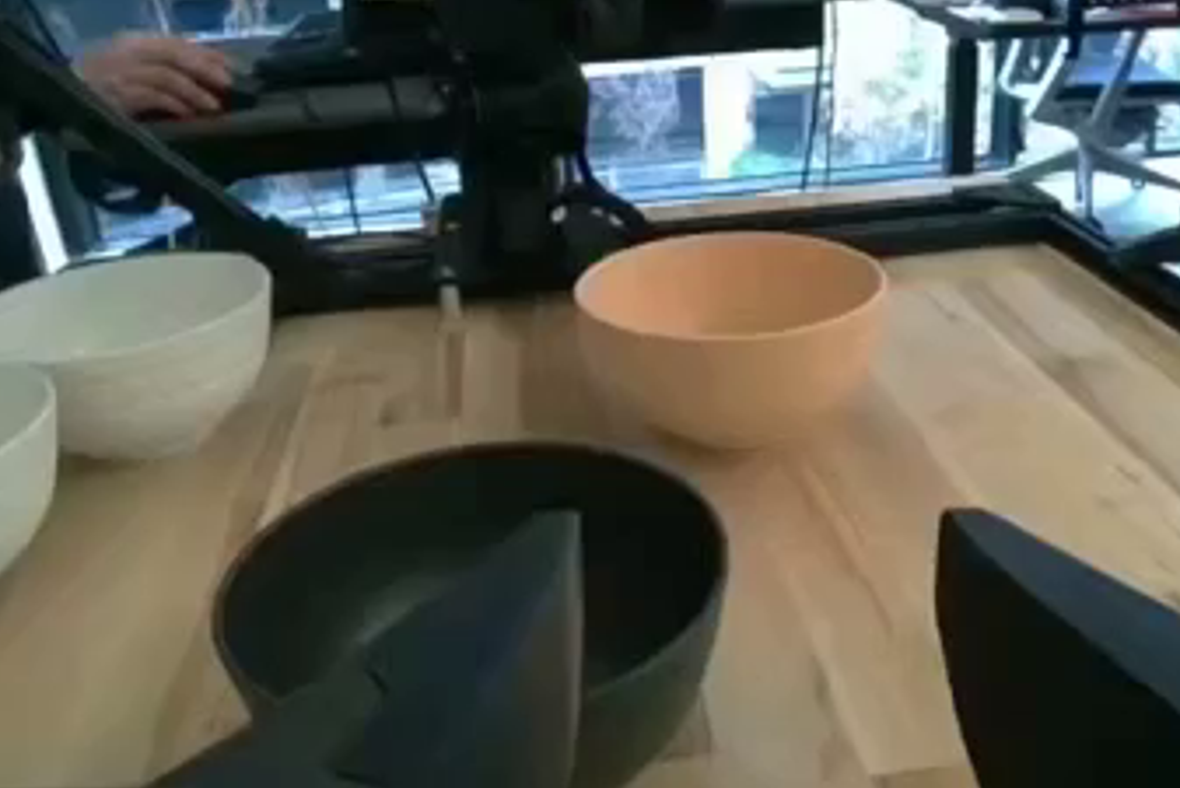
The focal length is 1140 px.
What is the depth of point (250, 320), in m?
0.568
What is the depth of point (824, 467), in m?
0.539
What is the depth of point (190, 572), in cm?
48.4
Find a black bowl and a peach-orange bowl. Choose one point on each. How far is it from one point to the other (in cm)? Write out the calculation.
Black bowl: at (369, 548), depth ≈ 39.7 cm
Peach-orange bowl: at (733, 376), depth ≈ 50.4 cm
Gap across the image ≈ 14.6 cm
Depth gap = 50.4 - 39.7 = 10.7 cm
Straight-line distance = √(gap across the image² + depth gap²) = √(14.6² + 10.7²) = 18.1 cm
